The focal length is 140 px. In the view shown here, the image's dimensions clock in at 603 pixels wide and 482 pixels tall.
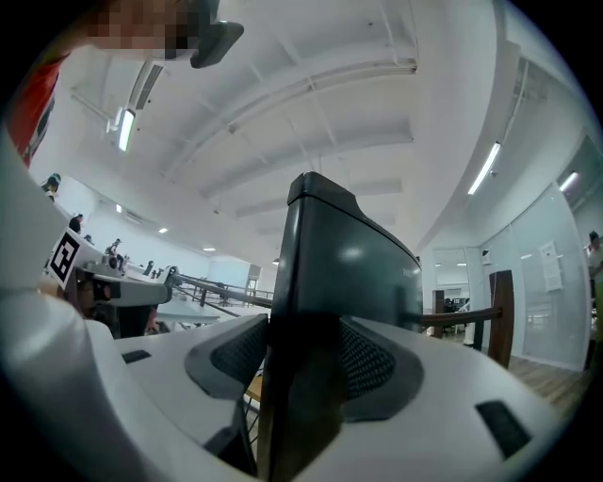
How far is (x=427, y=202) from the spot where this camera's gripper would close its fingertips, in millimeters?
2739

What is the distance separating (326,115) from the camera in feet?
6.244

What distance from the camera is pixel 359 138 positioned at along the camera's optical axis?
2.222 m

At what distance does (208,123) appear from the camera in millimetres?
1859

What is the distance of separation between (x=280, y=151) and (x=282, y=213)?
2570 millimetres

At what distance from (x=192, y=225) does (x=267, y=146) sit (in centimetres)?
422.9

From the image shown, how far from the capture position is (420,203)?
2.104 m

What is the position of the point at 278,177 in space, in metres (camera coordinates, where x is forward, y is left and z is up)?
(3.577, 0.638, 1.742)

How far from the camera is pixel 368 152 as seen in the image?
8.242 feet

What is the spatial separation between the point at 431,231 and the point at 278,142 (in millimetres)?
3234

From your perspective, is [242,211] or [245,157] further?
[242,211]

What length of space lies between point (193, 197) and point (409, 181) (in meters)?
6.488

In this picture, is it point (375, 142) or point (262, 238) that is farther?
point (262, 238)

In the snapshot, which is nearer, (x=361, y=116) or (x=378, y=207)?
(x=361, y=116)

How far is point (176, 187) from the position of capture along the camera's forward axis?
3709 millimetres

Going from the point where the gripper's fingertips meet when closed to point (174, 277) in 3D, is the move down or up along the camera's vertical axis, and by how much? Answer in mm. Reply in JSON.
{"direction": "down", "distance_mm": 559}

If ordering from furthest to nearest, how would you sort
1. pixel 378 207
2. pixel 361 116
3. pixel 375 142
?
1. pixel 378 207
2. pixel 375 142
3. pixel 361 116

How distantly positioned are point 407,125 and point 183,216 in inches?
268.41

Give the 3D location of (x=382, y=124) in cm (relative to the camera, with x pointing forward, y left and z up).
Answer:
(185.0, -139.8, 204.7)

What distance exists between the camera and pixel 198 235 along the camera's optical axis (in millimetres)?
4898

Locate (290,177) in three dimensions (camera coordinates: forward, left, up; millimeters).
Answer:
(3545, 307, 1717)

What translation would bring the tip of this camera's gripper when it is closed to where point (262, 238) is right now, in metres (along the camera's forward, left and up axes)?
(6.637, 1.927, 0.242)

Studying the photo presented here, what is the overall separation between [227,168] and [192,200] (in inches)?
92.30

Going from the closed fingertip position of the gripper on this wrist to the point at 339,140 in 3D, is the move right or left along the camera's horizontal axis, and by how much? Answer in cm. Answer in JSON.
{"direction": "right", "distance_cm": 72.2}

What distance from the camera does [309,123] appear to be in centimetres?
208.5

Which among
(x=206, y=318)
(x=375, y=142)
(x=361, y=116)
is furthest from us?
(x=375, y=142)

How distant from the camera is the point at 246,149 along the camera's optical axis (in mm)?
2634
